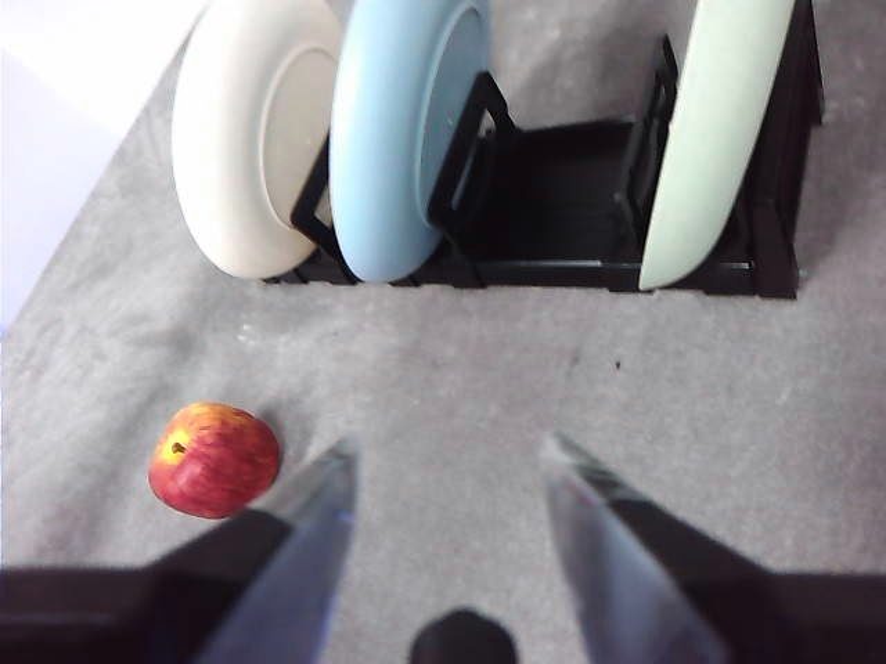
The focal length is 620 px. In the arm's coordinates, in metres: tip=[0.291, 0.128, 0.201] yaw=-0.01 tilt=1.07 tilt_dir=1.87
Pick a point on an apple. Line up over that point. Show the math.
Apple: pixel (216, 455)
Spot straight below the gripper: (658, 617)
Error right in the picture ≈ -0.236 m
Error up in the picture ≈ 0.101 m
Picture right, in the arm's axes = (cos(yaw), sin(yaw)) = (cos(-0.01), sin(-0.01)) = (1.000, -0.010)
Picture up, in the arm's axes = (-sin(yaw), cos(yaw)) = (0.010, 1.000)
Move = error right × picture right + error up × picture up = -0.236 × (1.000, -0.010) + 0.101 × (0.010, 1.000) = (-0.235, 0.103) m
Goal = tip + move = (0.291, 0.128) + (-0.235, 0.103) = (0.056, 0.231) m
Distance to move = √((-0.235)² + 0.103²) = 0.257 m
Lined up before moving (within 0.02 m)? 0.257 ≥ 0.02, so no
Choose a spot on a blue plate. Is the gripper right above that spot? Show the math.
Blue plate: pixel (413, 54)
Spot straight below the gripper: (658, 617)
Error right in the picture ≈ -0.031 m
Error up in the picture ≈ 0.201 m
Picture right, in the arm's axes = (cos(yaw), sin(yaw)) = (cos(-0.01), sin(-0.01)) = (1.000, -0.010)
Picture up, in the arm's axes = (-sin(yaw), cos(yaw)) = (0.010, 1.000)
Move = error right × picture right + error up × picture up = -0.031 × (1.000, -0.010) + 0.201 × (0.010, 1.000) = (-0.029, 0.201) m
Goal = tip + move = (0.291, 0.128) + (-0.029, 0.201) = (0.262, 0.329) m
Distance to move = √((-0.029)² + 0.201²) = 0.203 m
Lined up (within 0.02 m)? 0.203 ≥ 0.02, so no
